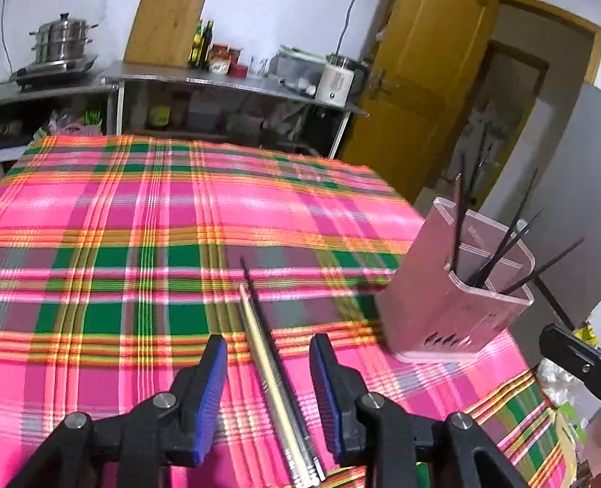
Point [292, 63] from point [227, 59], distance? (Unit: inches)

Close to 12.4 inches.

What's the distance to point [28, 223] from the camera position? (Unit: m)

Somewhere near 0.249 meters.

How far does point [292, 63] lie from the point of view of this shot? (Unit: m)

1.313 meters from the camera.

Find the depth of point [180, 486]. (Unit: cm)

13.8 centimeters or so.

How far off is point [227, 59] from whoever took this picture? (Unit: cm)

I'd estimate 126.6 centimeters.

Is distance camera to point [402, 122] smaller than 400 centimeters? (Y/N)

Y

